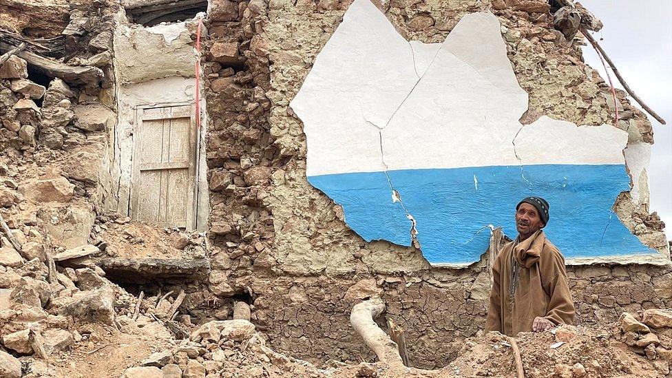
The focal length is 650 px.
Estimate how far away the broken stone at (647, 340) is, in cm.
324.0
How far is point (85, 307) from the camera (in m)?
3.57
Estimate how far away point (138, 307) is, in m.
4.57
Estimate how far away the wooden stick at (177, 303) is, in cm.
529.3
